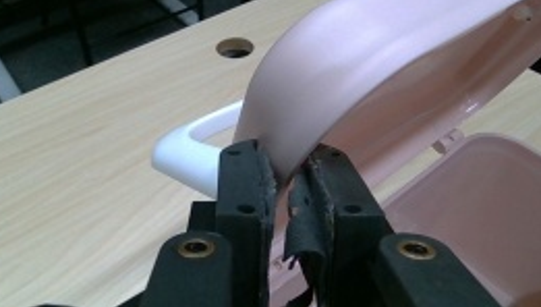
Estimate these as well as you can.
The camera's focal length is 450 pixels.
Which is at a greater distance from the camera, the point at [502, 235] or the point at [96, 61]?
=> point at [96, 61]
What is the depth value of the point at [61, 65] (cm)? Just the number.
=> 159.7
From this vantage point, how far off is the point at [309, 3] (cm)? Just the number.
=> 68.0
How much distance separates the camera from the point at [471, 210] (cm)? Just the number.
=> 33.8
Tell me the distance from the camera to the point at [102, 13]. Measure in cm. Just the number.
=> 185.9
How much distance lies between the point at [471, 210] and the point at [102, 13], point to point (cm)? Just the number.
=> 185.7
